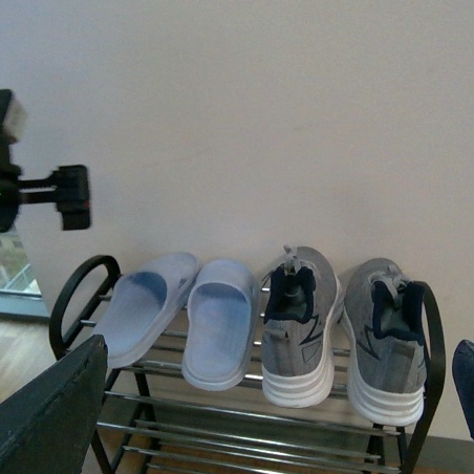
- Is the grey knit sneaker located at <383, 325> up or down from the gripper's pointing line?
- down
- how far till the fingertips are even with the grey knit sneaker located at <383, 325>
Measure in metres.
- 0.283 metres
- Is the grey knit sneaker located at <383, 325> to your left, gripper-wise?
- no
